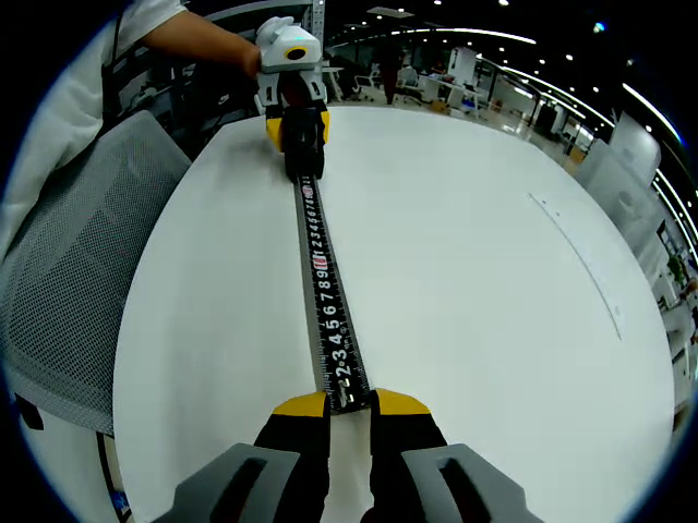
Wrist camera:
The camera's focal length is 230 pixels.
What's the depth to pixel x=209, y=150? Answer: The distance from the camera to pixel x=209, y=150 is 0.327 metres.
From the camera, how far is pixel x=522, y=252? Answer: Measured from the camera, pixel x=522, y=252 is 0.204 metres away.
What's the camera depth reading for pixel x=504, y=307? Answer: In this image, the depth of pixel x=504, y=307 is roughly 0.165 metres.
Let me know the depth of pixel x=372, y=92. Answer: Along the camera's viewing axis, pixel x=372, y=92 is 3.305 metres out.
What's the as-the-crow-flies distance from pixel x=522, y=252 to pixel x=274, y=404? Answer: A string stretched from pixel x=522, y=252 to pixel x=274, y=404 would measure 0.272 metres.
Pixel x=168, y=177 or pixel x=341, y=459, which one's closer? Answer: Between pixel x=341, y=459 and pixel x=168, y=177, the one more in the foreground is pixel x=341, y=459.
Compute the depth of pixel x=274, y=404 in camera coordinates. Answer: The distance from the camera to pixel x=274, y=404 is 0.119 metres.
